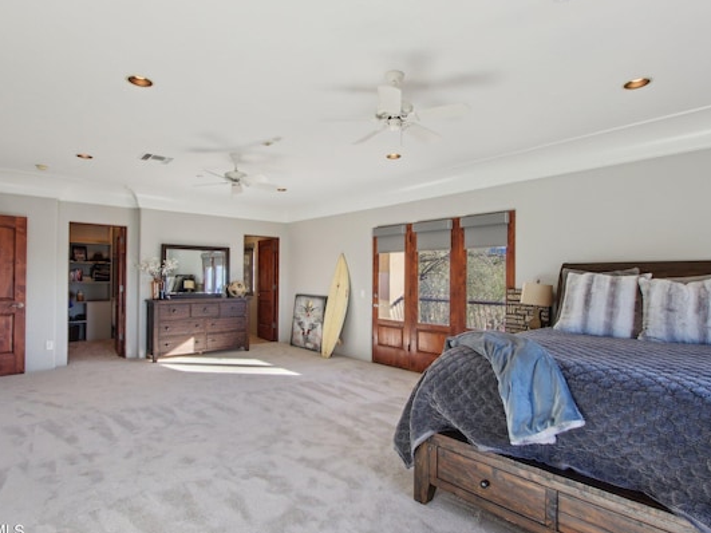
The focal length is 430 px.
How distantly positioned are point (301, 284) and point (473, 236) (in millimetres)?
3688

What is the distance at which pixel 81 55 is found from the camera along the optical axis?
2554mm

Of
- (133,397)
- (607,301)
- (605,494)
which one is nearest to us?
(605,494)

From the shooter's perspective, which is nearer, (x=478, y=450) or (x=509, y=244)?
(x=478, y=450)

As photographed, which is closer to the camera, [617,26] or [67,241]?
[617,26]

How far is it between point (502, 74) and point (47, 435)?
14.2 feet

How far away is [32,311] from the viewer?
571cm

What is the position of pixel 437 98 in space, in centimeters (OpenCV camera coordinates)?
(59, -121, 309)

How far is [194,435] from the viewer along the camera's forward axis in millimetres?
3444

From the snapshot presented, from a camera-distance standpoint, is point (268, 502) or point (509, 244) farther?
point (509, 244)

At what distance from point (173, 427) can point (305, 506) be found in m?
1.75

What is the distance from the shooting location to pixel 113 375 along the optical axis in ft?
17.8

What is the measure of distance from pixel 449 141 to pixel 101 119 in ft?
9.98

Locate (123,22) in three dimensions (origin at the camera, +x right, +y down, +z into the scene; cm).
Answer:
(-119, -126, 223)

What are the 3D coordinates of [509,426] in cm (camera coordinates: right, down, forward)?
(70, 73, 195)

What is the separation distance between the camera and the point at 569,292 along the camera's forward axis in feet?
12.1

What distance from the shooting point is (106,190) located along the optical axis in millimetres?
6273

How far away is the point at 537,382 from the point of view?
6.50 feet

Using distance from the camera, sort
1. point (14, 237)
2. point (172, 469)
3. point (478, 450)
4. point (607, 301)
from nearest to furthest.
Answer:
point (478, 450) < point (172, 469) < point (607, 301) < point (14, 237)

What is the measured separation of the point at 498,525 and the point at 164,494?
1.91m

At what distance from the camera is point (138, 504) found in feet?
7.96

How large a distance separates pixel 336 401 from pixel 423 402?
2.09 meters

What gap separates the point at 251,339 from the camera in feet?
28.0
